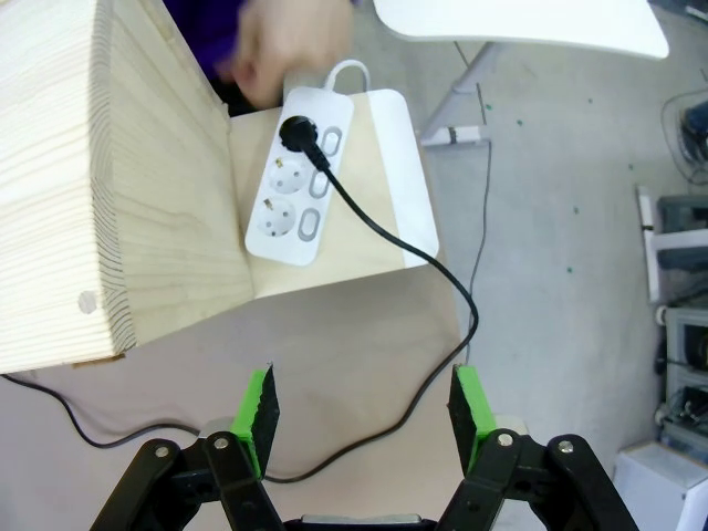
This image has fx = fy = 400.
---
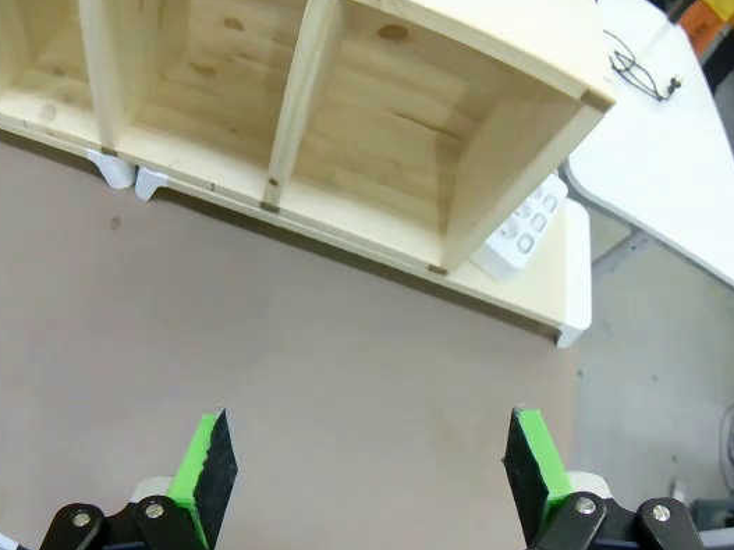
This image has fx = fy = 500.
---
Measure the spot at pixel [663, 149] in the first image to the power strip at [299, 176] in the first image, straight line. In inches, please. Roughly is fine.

about 78 in

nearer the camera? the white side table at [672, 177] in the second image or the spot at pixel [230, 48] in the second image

the spot at pixel [230, 48] in the second image

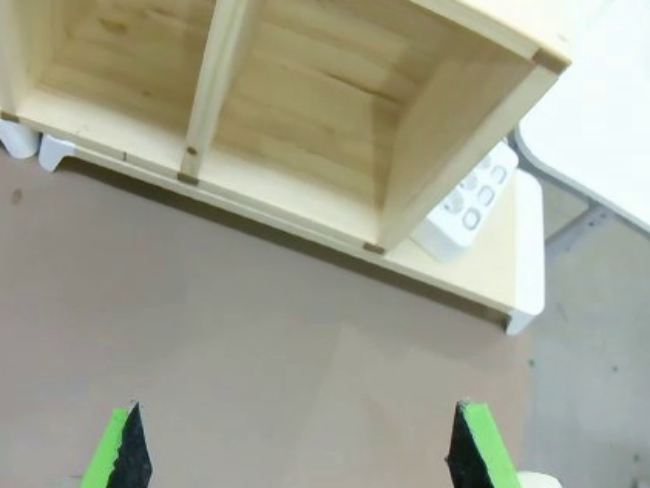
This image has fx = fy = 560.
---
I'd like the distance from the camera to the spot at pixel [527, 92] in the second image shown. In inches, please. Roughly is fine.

about 17 in

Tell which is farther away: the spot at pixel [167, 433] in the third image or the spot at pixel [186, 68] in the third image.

the spot at pixel [186, 68] in the third image

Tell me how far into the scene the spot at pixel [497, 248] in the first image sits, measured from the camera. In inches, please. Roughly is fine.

about 56 in

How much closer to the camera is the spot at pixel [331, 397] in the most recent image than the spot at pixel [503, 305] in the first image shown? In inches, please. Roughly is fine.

35 in

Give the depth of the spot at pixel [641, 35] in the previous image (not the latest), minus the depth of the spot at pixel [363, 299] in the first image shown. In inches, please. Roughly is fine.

30 in

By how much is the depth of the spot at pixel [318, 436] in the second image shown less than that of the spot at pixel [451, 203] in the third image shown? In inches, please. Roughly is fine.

3 in

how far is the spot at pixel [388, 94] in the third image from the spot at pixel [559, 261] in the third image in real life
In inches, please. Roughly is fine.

about 64 in

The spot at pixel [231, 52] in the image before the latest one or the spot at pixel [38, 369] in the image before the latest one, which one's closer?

the spot at pixel [38, 369] in the image before the latest one

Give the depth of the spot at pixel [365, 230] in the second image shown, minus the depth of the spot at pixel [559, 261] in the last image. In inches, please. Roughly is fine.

-58 in

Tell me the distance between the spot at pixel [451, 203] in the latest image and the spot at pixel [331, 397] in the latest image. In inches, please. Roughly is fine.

about 9 in

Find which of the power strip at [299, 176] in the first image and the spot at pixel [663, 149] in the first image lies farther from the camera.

the spot at pixel [663, 149] in the first image

